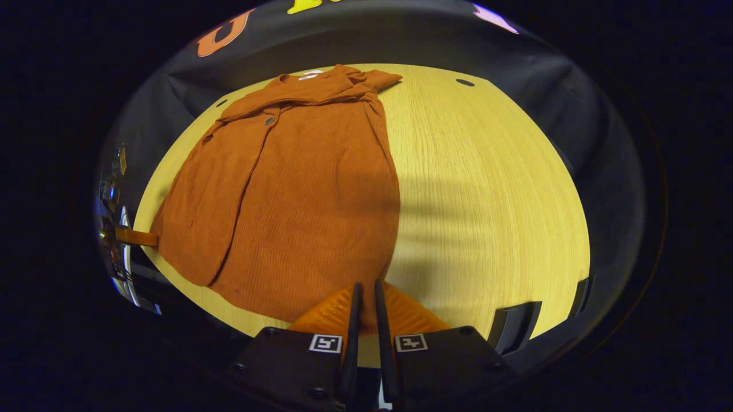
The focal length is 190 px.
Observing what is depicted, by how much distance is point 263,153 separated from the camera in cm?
22.0

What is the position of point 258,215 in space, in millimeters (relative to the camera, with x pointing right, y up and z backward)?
(-120, -6, -177)

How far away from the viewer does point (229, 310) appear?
0.423 feet

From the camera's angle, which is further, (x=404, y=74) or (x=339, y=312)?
(x=404, y=74)

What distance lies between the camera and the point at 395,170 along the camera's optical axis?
196 mm

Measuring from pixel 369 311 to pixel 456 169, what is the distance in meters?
0.192

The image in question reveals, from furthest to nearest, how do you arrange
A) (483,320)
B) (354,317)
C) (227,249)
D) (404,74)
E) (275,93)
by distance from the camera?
(404,74), (275,93), (227,249), (483,320), (354,317)

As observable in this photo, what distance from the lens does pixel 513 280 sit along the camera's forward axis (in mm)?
133

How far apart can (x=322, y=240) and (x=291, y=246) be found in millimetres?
32

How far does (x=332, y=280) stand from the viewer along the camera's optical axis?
148 millimetres

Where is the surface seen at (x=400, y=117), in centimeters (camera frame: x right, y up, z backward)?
(5.0, 16.3, -24.7)

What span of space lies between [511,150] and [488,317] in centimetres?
26.9

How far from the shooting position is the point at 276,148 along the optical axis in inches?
8.73

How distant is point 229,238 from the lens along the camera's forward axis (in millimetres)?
162

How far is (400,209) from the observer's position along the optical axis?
0.179 meters

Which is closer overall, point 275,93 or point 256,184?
point 256,184

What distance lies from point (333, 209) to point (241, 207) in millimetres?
115

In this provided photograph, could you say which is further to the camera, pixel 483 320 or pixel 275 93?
pixel 275 93

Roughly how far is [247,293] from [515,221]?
30.3 cm

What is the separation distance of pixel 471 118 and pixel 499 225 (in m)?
0.224

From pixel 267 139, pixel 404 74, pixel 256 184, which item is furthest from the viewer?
pixel 404 74

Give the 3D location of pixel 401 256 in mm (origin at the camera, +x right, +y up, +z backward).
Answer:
(30, -47, -158)

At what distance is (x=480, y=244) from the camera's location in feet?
0.509
